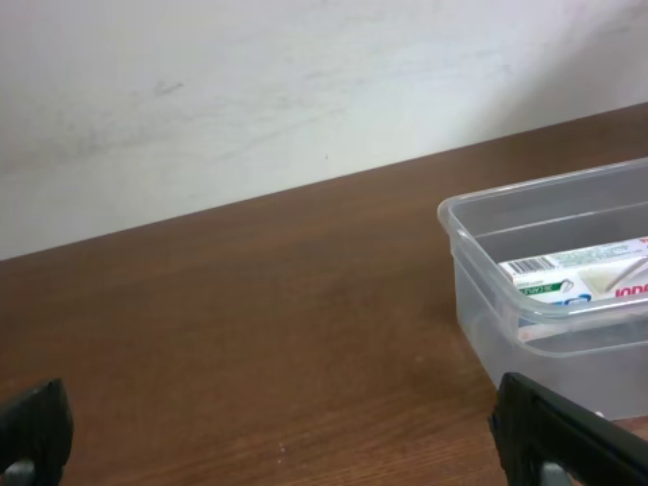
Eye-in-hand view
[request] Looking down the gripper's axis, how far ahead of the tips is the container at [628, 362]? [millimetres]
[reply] 100 mm
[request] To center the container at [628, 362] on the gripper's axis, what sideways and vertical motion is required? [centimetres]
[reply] Right: 17.3 cm and down: 7.8 cm
